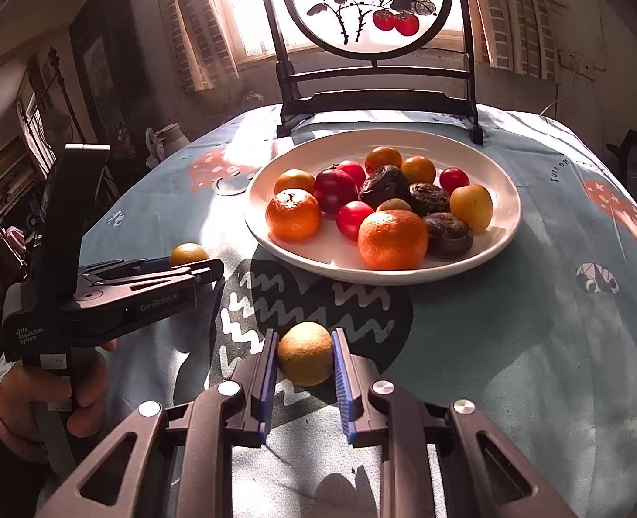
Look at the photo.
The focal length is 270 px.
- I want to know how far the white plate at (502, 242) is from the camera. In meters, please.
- 0.144 m
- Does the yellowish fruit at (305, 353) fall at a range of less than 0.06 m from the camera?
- nope
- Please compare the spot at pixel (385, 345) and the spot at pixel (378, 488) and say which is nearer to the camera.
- the spot at pixel (378, 488)
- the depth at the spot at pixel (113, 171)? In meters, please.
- 1.424 m
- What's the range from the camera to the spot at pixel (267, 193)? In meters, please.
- 0.261 m
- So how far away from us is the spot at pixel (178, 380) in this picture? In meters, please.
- 0.153 m
